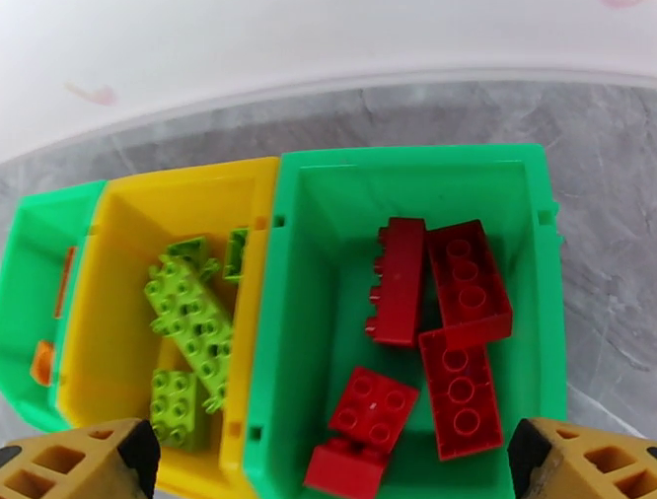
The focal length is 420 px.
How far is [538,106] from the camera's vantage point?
0.810 feet

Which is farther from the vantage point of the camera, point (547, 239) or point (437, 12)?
point (437, 12)

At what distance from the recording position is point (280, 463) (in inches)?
6.02

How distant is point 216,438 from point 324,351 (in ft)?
0.296

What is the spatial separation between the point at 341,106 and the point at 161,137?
0.167 metres

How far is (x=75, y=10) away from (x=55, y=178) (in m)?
0.202

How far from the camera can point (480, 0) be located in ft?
0.751

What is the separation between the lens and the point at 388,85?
29.0 centimetres

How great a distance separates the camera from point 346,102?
0.292 metres

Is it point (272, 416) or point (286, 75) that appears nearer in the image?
point (272, 416)

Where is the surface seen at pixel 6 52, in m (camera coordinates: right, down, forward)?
(-0.334, -0.201, 0.280)

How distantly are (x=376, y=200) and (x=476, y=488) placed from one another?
0.527 feet

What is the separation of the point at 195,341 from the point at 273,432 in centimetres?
8.2

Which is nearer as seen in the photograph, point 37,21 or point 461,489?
point 461,489

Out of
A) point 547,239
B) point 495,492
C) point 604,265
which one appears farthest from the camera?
point 604,265

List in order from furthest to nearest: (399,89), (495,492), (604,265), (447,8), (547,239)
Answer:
(399,89) > (447,8) > (604,265) > (495,492) > (547,239)

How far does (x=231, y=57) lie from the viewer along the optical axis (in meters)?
0.310

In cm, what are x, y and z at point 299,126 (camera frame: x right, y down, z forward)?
(-2.1, -9.0, 29.6)

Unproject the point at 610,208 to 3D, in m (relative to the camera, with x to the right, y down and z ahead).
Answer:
(0.175, -0.025, 0.210)

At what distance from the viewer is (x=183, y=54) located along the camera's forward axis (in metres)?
0.307

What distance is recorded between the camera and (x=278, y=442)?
15.3 centimetres

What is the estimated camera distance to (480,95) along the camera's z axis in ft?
0.863

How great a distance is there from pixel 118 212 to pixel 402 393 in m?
0.189
